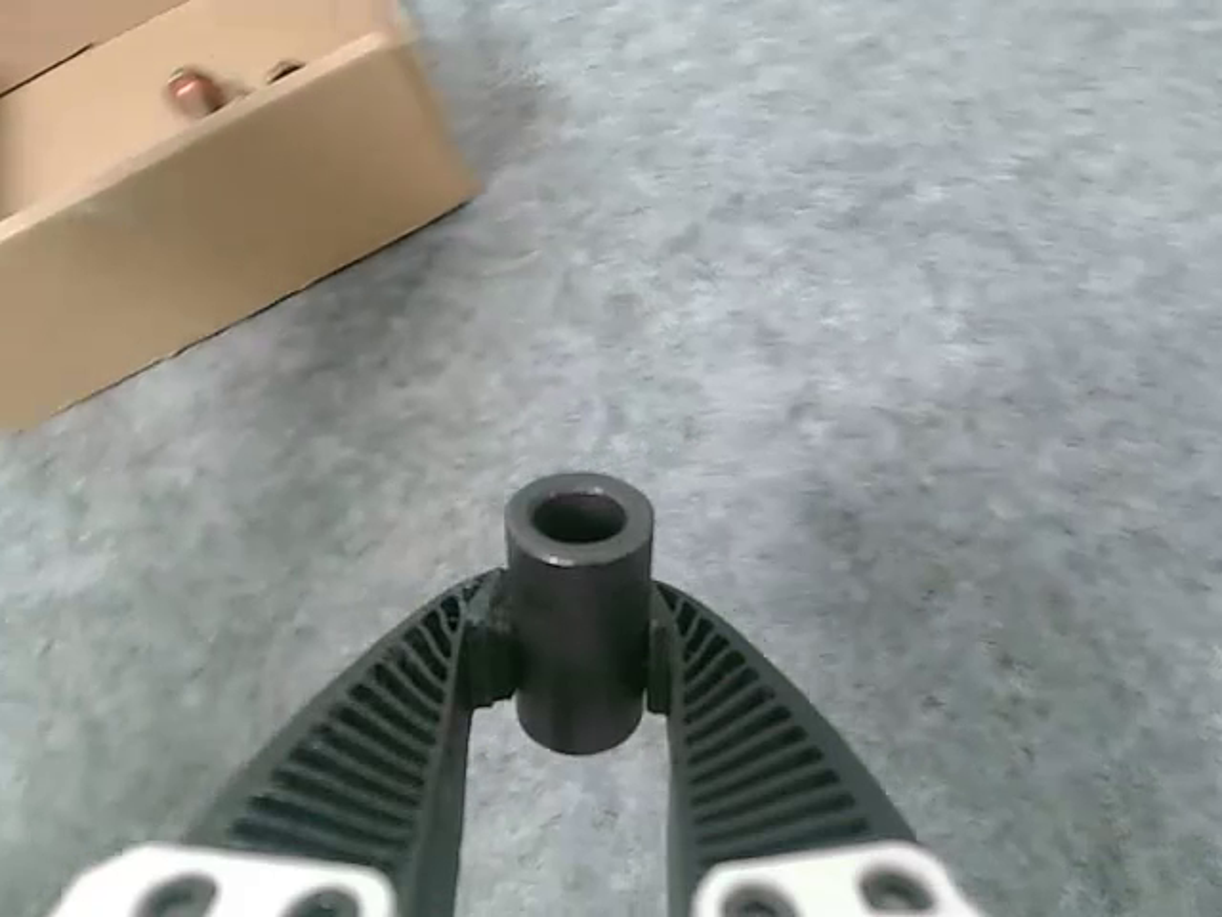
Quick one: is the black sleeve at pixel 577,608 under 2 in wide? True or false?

true

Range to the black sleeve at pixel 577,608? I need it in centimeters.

11.1 cm

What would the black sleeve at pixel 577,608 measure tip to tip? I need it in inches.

1.6 in

